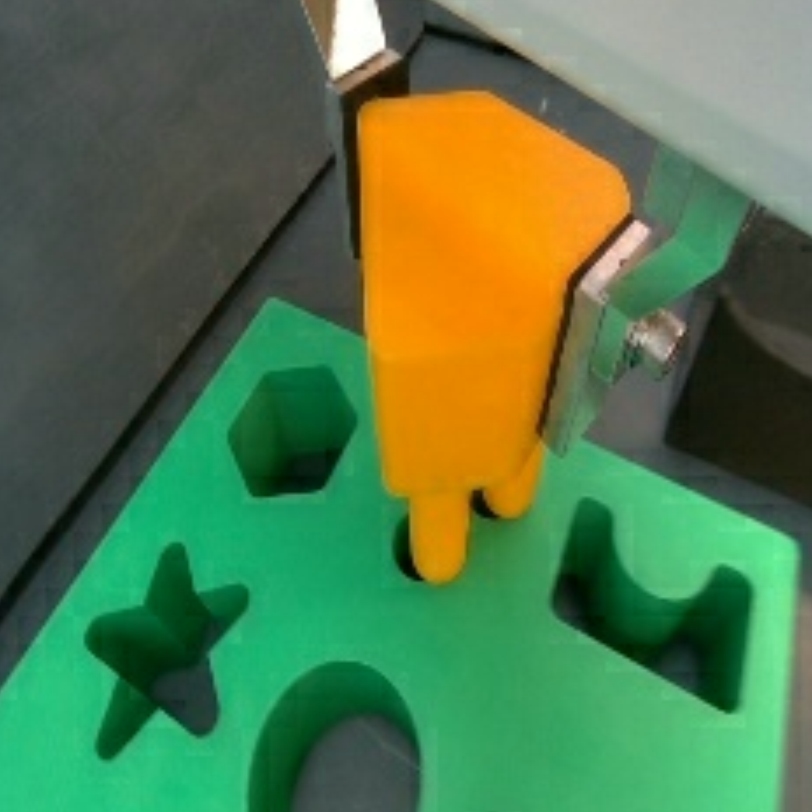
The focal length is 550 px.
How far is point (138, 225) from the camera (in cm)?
29.3
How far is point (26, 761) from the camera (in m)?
0.17
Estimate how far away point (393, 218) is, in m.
0.12
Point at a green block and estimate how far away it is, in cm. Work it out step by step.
Position in the image: (257, 572)
Edge pixels: (75, 586), (792, 586)
Size in the image = 792 − 75 = 717 px
True size ≈ 24.9 cm
Distance = focal length × true size / size in the image = 550 × 24.9 / 717 = 19.1 cm
